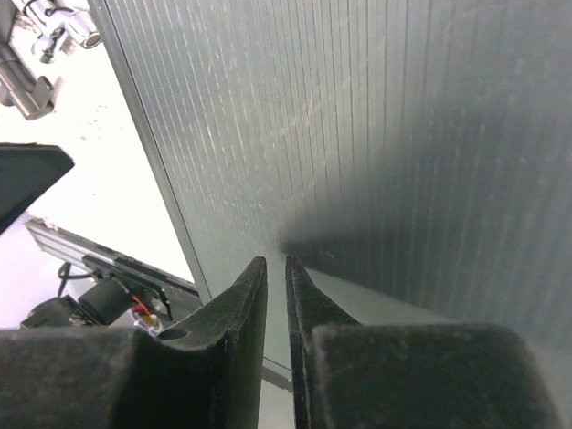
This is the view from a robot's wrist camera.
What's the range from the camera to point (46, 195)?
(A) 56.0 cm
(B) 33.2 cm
(A) 56.0 cm
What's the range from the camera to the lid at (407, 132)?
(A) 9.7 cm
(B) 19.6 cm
(A) 9.7 cm
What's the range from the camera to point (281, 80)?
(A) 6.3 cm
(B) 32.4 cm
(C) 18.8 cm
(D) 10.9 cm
(D) 10.9 cm
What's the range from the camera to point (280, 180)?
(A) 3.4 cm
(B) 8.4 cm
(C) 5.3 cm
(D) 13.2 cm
(D) 13.2 cm
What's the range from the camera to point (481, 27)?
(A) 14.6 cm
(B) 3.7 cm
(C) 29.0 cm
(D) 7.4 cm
(D) 7.4 cm
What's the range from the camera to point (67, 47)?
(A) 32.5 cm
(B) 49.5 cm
(A) 32.5 cm
